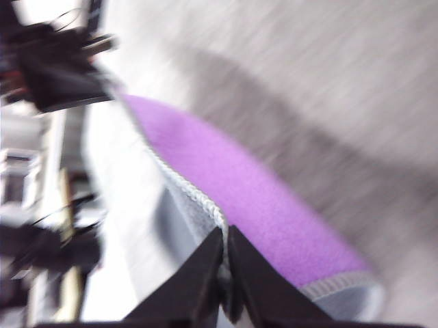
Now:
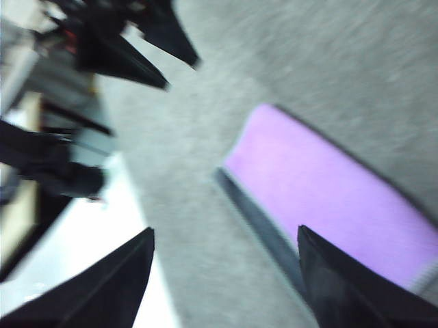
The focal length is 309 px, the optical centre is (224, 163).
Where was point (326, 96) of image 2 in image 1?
[218, 105]
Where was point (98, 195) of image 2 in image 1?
[100, 263]
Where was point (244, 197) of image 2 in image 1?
[179, 248]
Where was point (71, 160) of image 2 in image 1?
[59, 240]
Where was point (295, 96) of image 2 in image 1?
[197, 114]
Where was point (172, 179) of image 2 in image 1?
[136, 236]
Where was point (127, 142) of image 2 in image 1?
[107, 203]
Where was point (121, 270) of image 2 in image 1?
on the gripper
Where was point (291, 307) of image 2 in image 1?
out of view
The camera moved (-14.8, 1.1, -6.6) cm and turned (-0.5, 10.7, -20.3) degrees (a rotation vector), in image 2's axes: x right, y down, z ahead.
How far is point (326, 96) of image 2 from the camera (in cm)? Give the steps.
In image 1: (218, 105)
Lens distortion: small
Without the rotation = (218, 105) rotated by (0.5, -10.7, 20.3) degrees = (182, 93)
Parallax in x = 182 − 326 = -144 px
Pixels from centre = 182 − 224 = -42 px
Depth = (focal length × move right − pixels from centre × move ahead) / parallax = (309 × (-14.8) − (-42) × (-6.6)) / (-144) = (-4573.2 − 277.2) / (-144) = -4850.4 / (-144) = 33.7 cm
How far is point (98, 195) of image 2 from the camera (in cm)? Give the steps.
In image 1: (100, 263)
Lens distortion: small
Without the rotation = (100, 263) rotated by (0.5, -10.7, 20.3) degrees = (-3, 206)
Parallax in x = -3 − 98 = -101 px
Pixels from centre = -3 − 224 = -227 px
Depth = (focal length × move right − pixels from centre × move ahead) / parallax = (309 × (-14.8) − (-227) × (-6.6)) / (-101) = (-4573.2 − 1498.2) / (-101) = -6071.4 / (-101) = 60.1 cm
